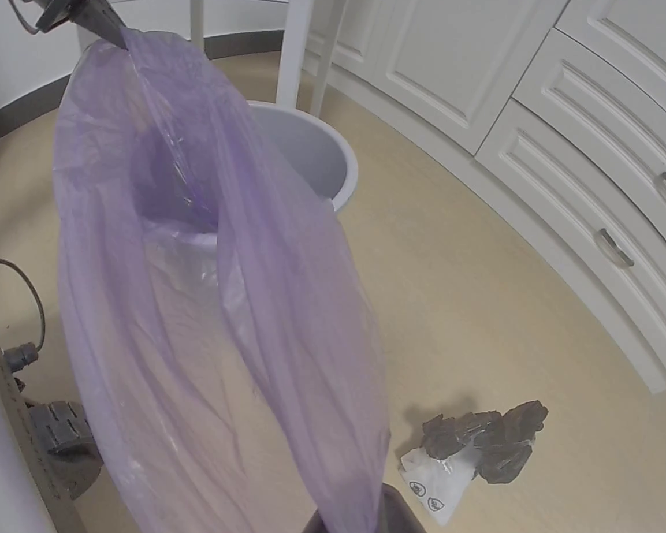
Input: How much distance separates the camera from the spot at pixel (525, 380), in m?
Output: Approximately 0.446 metres.
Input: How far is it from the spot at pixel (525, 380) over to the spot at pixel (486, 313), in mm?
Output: Around 146 millimetres.
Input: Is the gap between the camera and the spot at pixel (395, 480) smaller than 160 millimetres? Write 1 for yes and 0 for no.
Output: 0
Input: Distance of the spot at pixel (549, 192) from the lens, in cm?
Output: I'd say 59.7 centimetres.
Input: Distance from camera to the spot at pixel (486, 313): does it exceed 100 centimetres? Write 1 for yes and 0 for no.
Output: 0
